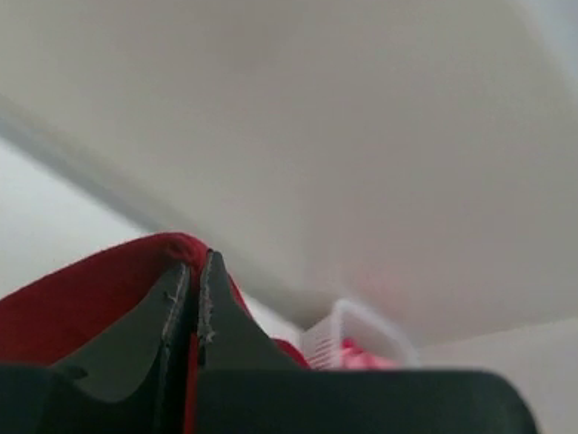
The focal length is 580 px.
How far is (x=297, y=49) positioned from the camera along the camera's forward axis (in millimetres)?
561

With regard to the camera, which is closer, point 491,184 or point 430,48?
point 430,48

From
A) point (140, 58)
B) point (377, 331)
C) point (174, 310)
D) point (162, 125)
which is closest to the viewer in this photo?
point (174, 310)

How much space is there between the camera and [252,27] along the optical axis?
0.542m

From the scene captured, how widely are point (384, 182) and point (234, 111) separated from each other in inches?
8.22

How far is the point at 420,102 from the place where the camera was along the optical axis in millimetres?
610

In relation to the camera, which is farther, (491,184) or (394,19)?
(491,184)

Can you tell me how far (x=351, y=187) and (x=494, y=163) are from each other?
16.3 centimetres

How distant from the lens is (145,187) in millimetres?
770

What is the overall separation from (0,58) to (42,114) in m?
0.089

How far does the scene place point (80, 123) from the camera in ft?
2.206

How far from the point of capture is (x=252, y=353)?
86 millimetres

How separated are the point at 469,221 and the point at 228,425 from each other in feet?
2.559

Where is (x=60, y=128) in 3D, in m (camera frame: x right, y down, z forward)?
(-0.279, -0.108, 0.681)

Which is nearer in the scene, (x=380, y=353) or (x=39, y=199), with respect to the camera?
(x=39, y=199)

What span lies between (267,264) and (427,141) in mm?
355

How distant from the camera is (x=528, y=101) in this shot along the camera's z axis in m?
0.601

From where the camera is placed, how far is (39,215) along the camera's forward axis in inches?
26.76

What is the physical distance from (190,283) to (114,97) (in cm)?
55.7

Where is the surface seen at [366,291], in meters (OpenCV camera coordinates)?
(0.122, 0.118, 0.961)

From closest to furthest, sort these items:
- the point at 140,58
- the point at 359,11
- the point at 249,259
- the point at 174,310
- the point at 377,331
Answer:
the point at 174,310
the point at 359,11
the point at 140,58
the point at 249,259
the point at 377,331

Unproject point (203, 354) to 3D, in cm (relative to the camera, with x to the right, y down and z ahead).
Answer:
(-1.2, 2.0, 8.4)

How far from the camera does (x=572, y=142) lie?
0.648 metres
